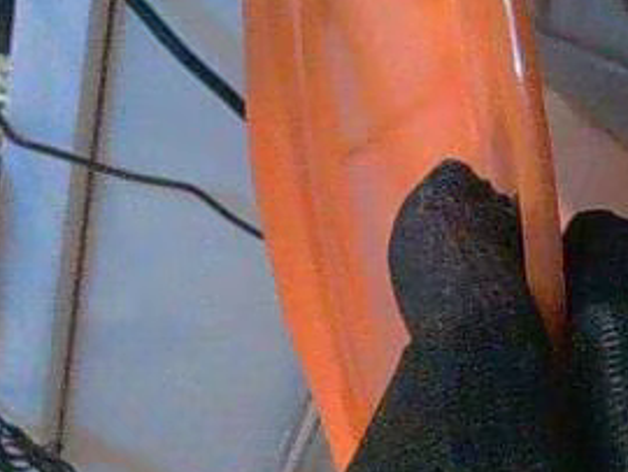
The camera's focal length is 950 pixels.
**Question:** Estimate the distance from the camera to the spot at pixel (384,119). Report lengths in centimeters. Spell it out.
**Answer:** Twenty centimetres

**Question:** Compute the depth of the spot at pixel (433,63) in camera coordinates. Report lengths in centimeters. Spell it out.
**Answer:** Seventeen centimetres

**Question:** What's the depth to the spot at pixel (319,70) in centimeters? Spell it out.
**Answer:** Twenty-three centimetres

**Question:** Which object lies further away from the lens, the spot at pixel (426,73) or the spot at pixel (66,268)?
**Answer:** The spot at pixel (66,268)

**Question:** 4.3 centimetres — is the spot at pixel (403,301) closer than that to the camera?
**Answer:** No

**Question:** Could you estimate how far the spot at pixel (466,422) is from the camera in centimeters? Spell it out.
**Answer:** Seven centimetres

